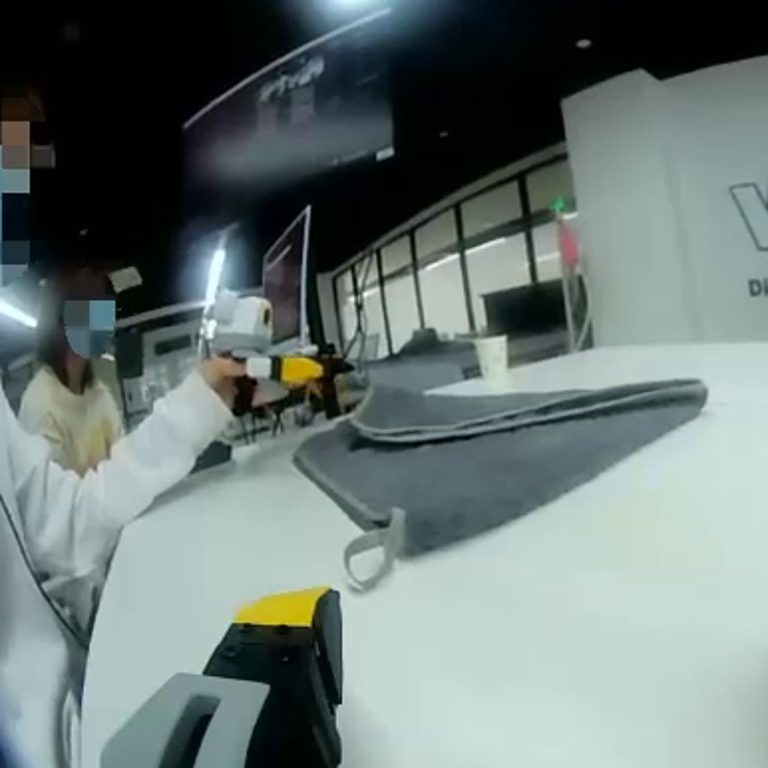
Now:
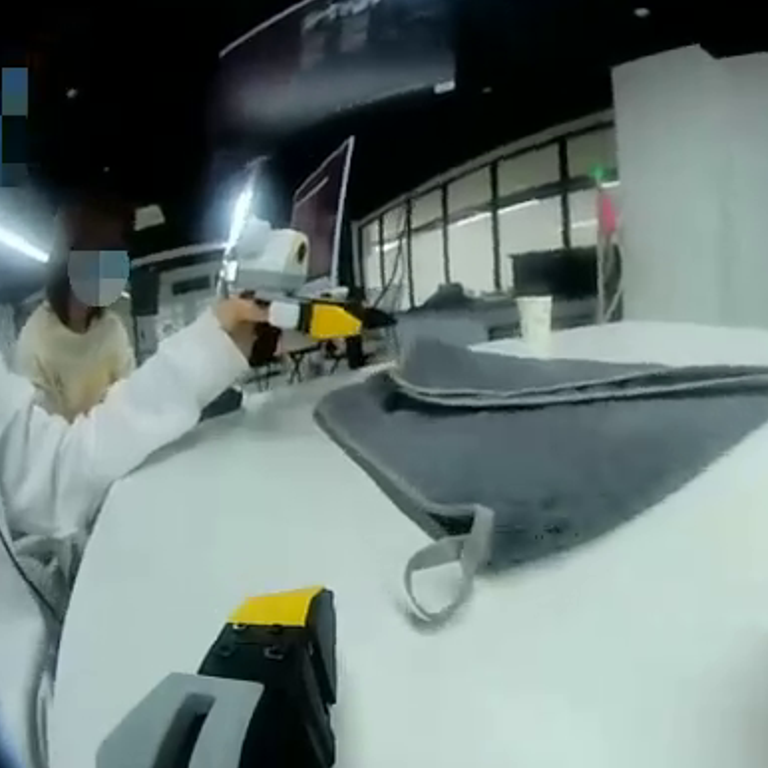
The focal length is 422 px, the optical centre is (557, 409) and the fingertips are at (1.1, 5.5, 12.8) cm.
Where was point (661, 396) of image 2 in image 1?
[577, 417]
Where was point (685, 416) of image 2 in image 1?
[596, 433]
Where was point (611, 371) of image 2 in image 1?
[539, 399]
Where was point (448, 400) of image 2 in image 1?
[397, 438]
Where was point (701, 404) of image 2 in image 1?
[612, 421]
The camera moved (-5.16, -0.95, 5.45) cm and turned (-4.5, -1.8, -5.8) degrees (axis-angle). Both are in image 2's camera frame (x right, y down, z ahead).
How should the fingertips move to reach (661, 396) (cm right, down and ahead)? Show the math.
Match in image 1: (577, 417)
Lens distortion: small
With the camera's turn undone = (577, 417) rotated by (4.5, 1.8, 5.8) degrees = (591, 387)
Disparity in x = 591 - 661 = -70 px
Pixels from centre = 591 - 557 = 34 px
Depth = (focal length * move right - pixels from centre * move ahead) / disparity = (422 * (-5.16) - 34 * 5.45) / (-70) = (-2177.52 - 185.3) / (-70) = -2362.82 / (-70) = 33.8 cm
Right of the camera = (x - centre x) * depth / focal length = (661 - 557) * 33.8 / 422 = 8.3 cm
Down from the camera = (y - centre y) * depth / focal length = (396 - 409) * 33.8 / 422 = -1.0 cm
Offset = (right, down, depth) - fingertips = (8.3, -1.0, 33.8) - (1.1, 5.5, 12.8) = (7.2, -6.5, 21.0) cm
Between the fingers? no
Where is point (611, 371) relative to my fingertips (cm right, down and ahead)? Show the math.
Match in image 1: (539, 399)
Lens distortion: small
With the camera's turn undone = (539, 399) rotated by (4.5, 1.8, 5.8) degrees = (555, 365)
Disparity in x = 555 - 611 = -56 px
Pixels from centre = 555 - 557 = -2 px
Depth = (focal length * move right - pixels from centre * move ahead) / disparity = (422 * (-5.16) - (-2) * 5.45) / (-56) = (-2177.52 - (-10.9)) / (-56) = -2166.62 / (-56) = 38.7 cm
Right of the camera = (x - centre x) * depth / focal length = (611 - 557) * 38.7 / 422 = 5.0 cm
Down from the camera = (y - centre y) * depth / focal length = (371 - 409) * 38.7 / 422 = -3.5 cm
Offset = (right, down, depth) - fingertips = (5.0, -3.5, 38.7) - (1.1, 5.5, 12.8) = (3.9, -9.0, 25.9) cm
Between the fingers? no
